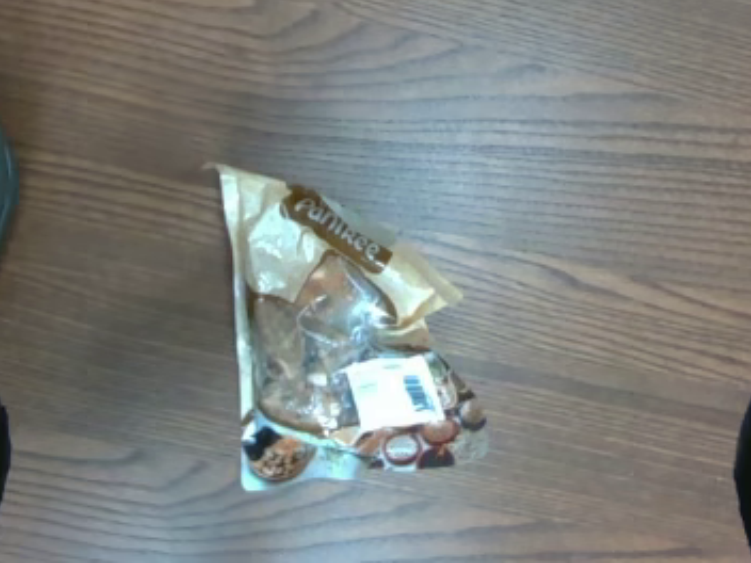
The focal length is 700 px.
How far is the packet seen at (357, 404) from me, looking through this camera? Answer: about 15.4 inches
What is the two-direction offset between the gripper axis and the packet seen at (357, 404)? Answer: left 0.2 inches and down 8.4 inches
